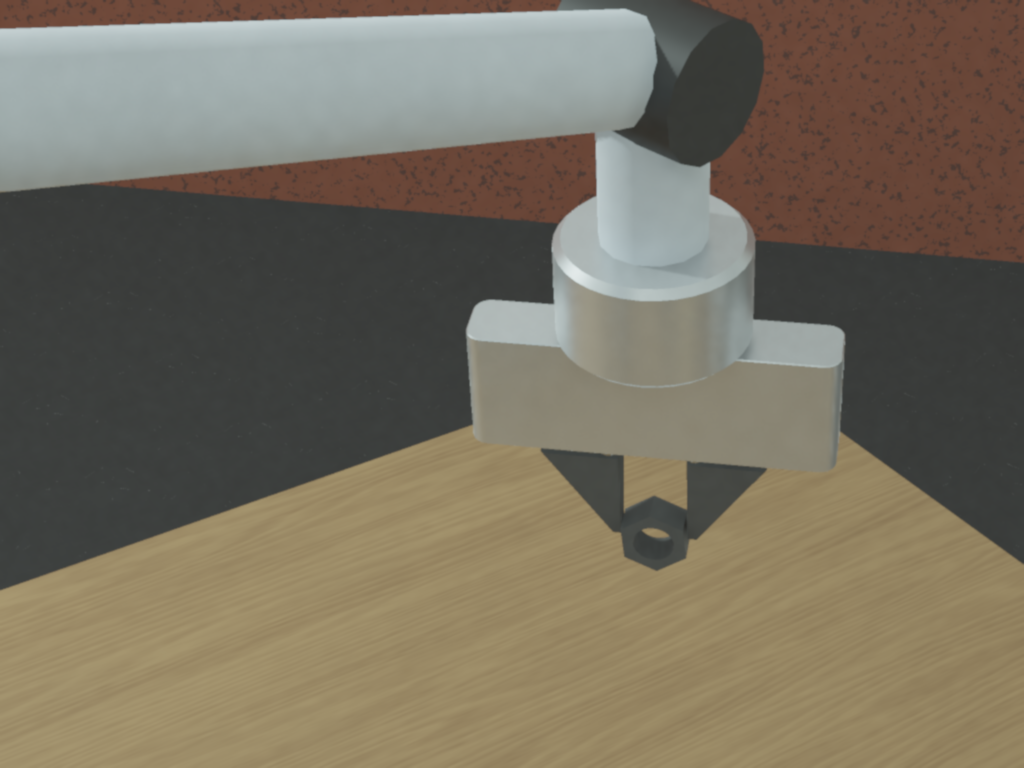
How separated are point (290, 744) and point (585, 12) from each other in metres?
0.535

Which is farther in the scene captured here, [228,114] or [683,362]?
[683,362]

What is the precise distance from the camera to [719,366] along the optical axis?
790 millimetres

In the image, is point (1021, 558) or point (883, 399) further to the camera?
point (883, 399)

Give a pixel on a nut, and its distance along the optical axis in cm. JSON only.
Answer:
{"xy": [654, 547], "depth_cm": 88.5}

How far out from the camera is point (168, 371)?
104.08 inches

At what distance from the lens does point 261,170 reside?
9.847 feet

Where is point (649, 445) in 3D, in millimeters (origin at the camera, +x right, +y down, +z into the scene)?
(53, 24, 834)

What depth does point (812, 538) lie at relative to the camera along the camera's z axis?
50.73 inches

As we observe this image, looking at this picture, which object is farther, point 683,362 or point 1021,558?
point 1021,558

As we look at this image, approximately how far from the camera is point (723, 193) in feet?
9.654

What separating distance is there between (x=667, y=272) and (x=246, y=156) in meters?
0.222

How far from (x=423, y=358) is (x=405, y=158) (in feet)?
1.297

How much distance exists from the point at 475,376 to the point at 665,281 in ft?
0.329

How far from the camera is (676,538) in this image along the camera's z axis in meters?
0.870

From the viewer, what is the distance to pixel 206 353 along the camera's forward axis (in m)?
2.681

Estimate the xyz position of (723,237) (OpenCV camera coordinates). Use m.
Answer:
(0.077, -0.054, 0.787)

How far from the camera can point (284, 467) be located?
2483mm
